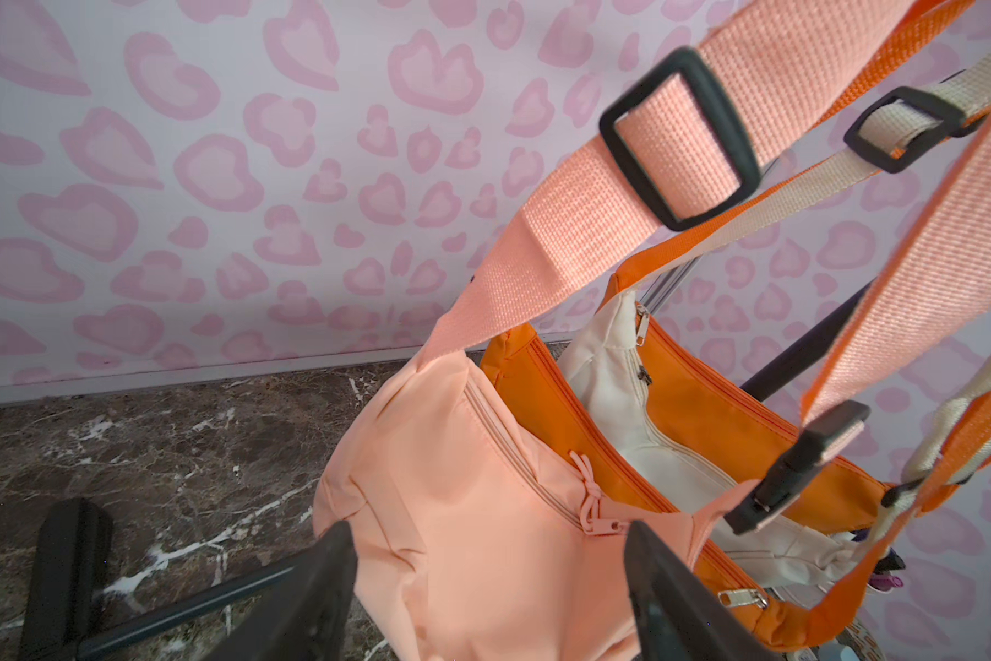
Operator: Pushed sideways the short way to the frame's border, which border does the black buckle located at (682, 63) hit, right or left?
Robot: right
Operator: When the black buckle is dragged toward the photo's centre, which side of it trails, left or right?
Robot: right
